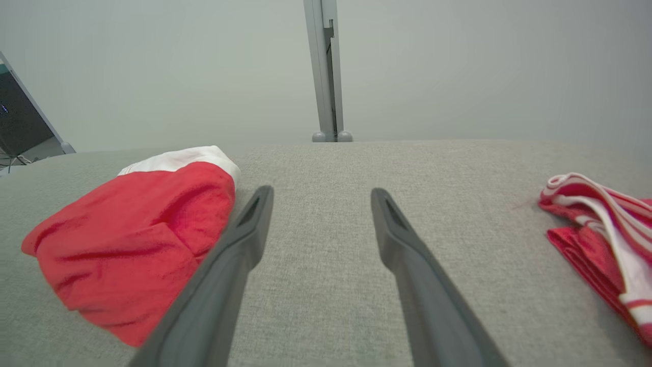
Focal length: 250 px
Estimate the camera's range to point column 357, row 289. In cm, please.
17.1

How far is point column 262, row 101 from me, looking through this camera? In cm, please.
65.1

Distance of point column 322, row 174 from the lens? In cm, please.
29.7

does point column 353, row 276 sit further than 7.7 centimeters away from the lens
Yes.

